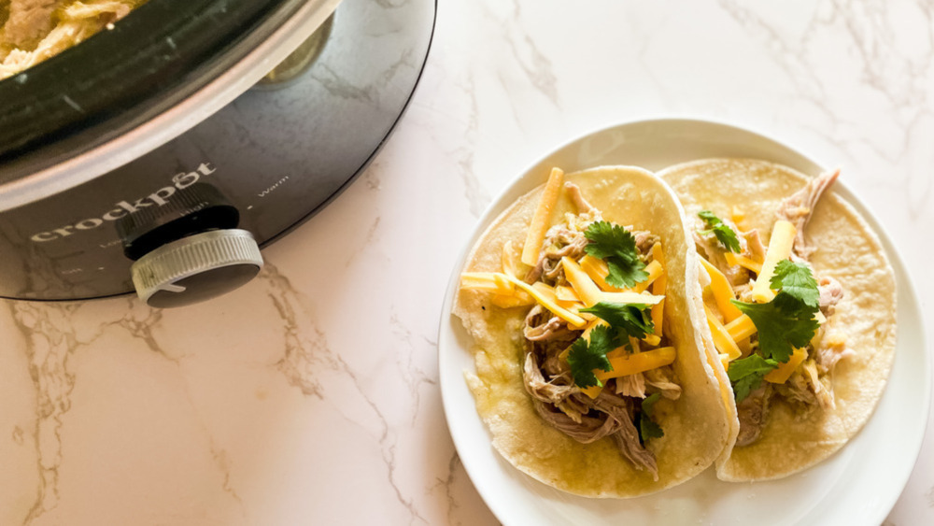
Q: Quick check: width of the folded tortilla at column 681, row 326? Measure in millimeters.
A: It's about 107 mm across.
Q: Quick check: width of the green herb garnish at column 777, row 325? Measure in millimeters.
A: It's about 38 mm across.
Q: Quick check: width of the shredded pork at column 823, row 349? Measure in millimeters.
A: It's about 52 mm across.
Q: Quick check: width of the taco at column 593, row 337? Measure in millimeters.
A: It's about 109 mm across.
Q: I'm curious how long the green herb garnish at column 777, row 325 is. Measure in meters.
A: It comes to about 0.066 m.
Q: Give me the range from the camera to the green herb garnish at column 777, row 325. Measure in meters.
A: The depth is 0.438 m.
